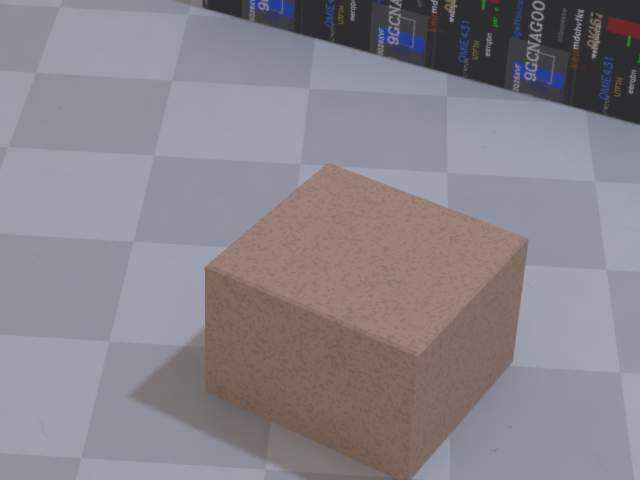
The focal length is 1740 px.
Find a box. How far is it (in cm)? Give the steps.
Pixel: (363, 318)
Opposite edges: (303, 435), (413, 195)
Size in the image = √((413 - 303)² + (435 - 195)²) = 264 px
True size ≈ 7.5 cm
Depth = focal length · true size / size in the image = 1740 · 7.5 / 264 = 49.4 cm
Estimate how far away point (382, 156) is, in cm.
59.6
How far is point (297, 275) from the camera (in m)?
0.464
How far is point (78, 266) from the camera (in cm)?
54.0
